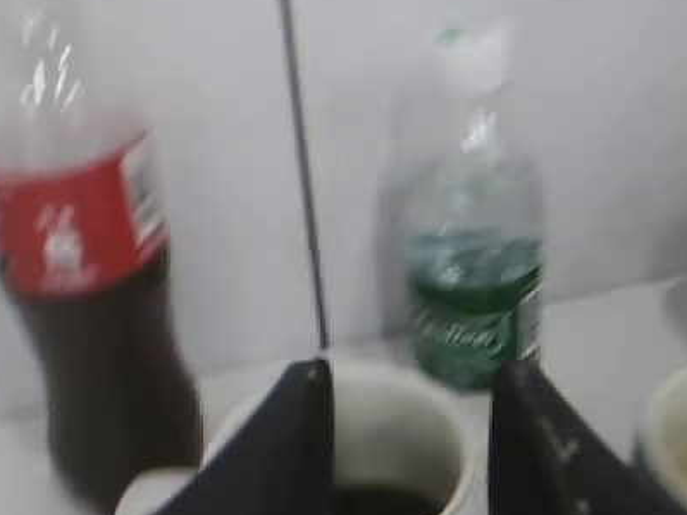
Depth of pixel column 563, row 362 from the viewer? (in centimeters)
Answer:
41.9
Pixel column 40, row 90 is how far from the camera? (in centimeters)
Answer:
28.7
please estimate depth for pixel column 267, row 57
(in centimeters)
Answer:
37.3
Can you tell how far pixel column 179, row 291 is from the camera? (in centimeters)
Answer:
41.9
